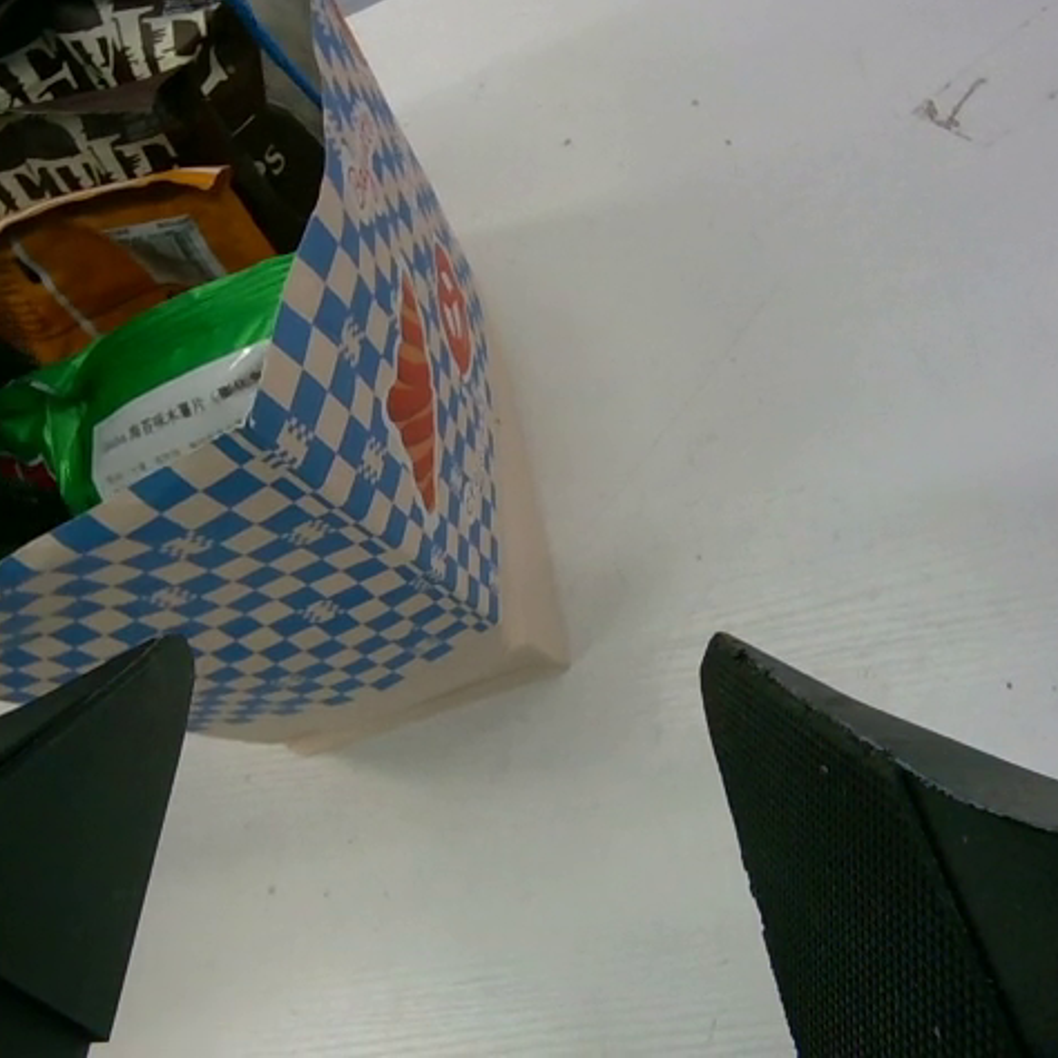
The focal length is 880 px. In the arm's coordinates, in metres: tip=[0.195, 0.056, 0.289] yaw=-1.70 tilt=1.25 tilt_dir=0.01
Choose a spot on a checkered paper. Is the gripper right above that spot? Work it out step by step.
Checkered paper: at (284, 545)
Where the gripper would land: (680, 773)
Error right in the image ≈ -0.066 m
Error up in the image ≈ 0.043 m
Image right, in the arm's axes = (cos(yaw), sin(yaw)) = (cos(-1.70), sin(-1.70)) = (-0.129, -0.992)
Image up, in the arm's axes = (-sin(yaw), cos(yaw)) = (0.992, -0.129)
Move = error right × image right + error up × image up = -0.066 × (-0.129, -0.992) + 0.043 × (0.992, -0.129) = (0.051, 0.060) m
Target = tip + move = (0.195, 0.056) + (0.051, 0.060) = (0.246, 0.116) m
Length of the move = √(0.051² + 0.060²) = 0.079 m
Lined up (within 0.02 m)? 0.079 ≥ 0.02, so no
